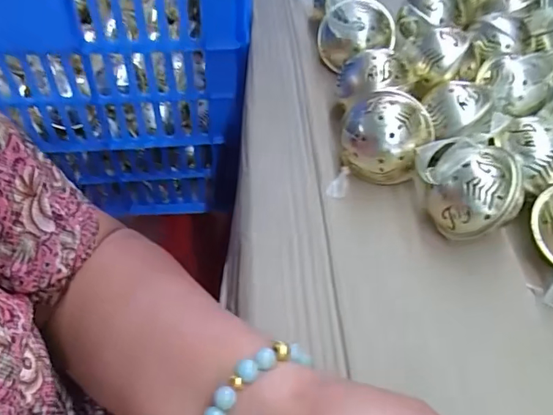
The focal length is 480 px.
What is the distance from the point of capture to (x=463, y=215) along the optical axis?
29.1cm

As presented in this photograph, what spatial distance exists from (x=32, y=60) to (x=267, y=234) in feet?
1.037

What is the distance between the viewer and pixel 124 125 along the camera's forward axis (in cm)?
54.4

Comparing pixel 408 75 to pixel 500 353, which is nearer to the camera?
pixel 500 353

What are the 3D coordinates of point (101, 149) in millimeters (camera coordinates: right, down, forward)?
(-197, -65, 532)

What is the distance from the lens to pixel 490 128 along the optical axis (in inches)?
12.74

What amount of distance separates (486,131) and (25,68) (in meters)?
0.424

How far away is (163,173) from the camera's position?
59.7 centimetres

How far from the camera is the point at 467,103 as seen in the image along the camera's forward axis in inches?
12.79

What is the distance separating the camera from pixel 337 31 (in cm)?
40.0

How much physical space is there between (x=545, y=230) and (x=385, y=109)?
0.120 metres

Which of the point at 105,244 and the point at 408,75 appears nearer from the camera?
the point at 105,244

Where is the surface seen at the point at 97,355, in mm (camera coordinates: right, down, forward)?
(-93, 77, 246)

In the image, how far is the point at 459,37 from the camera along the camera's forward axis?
0.359 meters

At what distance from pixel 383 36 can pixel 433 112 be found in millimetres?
112

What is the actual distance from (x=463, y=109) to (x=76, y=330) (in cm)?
27.9

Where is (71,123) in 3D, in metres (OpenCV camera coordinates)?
(-0.223, -0.091, 0.515)

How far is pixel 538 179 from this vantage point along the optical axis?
310mm

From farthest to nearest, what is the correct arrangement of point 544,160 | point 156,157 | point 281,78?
point 156,157 → point 281,78 → point 544,160

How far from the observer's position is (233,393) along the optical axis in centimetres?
19.3

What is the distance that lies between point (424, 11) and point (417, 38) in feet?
0.105

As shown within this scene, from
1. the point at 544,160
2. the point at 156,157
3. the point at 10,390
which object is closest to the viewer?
the point at 10,390
